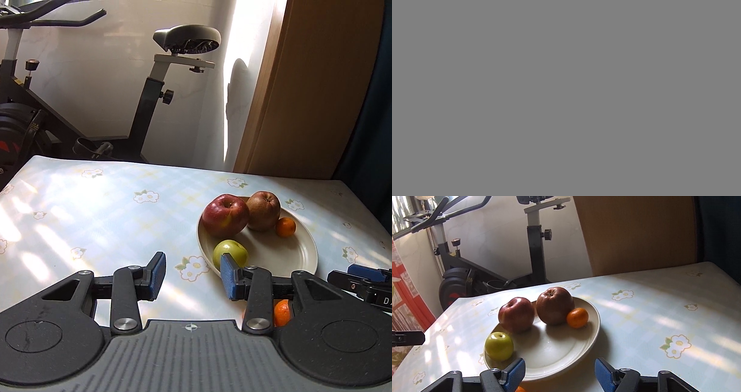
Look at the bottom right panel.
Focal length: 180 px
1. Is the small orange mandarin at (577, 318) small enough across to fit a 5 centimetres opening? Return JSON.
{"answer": true}
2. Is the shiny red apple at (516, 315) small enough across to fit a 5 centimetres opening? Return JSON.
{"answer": false}
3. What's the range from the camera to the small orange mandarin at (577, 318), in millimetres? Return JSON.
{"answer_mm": 278}
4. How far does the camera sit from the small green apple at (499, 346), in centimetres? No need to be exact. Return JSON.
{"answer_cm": 26}
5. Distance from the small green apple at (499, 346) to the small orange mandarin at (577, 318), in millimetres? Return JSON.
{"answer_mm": 127}
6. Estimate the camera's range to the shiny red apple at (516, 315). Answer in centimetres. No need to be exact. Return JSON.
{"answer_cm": 30}
